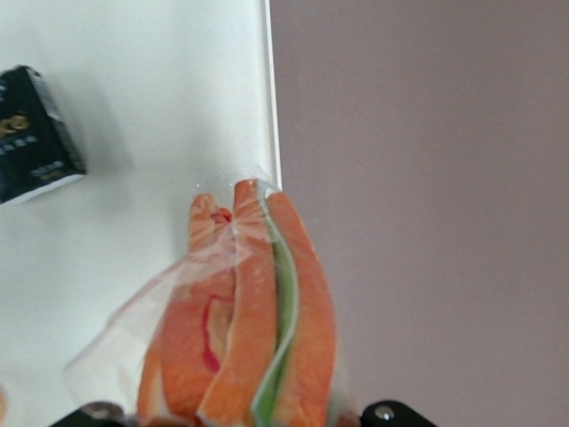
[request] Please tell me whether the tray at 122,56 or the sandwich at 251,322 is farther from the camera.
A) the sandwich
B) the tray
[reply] B
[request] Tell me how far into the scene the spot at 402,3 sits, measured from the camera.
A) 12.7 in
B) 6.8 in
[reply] A
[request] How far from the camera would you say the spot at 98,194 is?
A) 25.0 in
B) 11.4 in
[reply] B
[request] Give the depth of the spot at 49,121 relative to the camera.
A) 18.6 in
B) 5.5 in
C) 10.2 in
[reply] C
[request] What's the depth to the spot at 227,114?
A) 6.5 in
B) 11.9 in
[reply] B
